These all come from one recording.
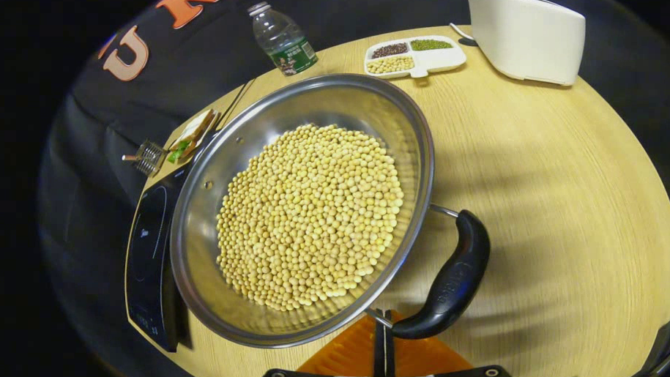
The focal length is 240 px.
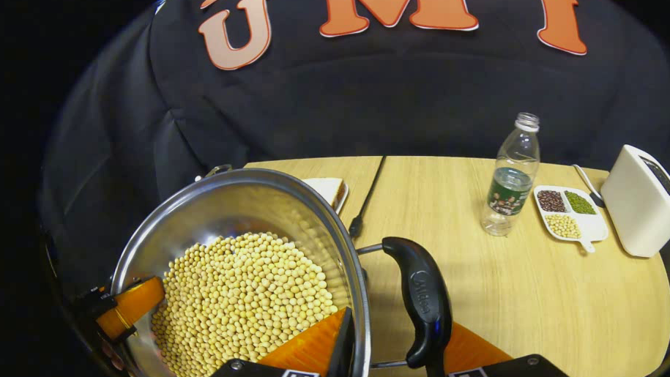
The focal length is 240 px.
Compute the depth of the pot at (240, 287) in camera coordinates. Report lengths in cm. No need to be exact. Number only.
19
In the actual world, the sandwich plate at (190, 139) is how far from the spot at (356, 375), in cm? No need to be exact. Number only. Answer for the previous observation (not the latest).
54
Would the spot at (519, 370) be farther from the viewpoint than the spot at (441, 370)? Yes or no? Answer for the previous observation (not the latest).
Yes.
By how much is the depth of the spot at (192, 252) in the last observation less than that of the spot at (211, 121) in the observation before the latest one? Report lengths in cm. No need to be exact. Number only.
25
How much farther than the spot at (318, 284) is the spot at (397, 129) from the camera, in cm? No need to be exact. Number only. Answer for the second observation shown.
35
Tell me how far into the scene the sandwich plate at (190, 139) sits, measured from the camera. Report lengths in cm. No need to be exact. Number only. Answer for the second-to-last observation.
45
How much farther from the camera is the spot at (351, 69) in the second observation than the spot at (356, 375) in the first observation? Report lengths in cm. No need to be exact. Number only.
41
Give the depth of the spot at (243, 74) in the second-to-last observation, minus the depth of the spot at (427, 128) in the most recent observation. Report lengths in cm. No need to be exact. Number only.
9
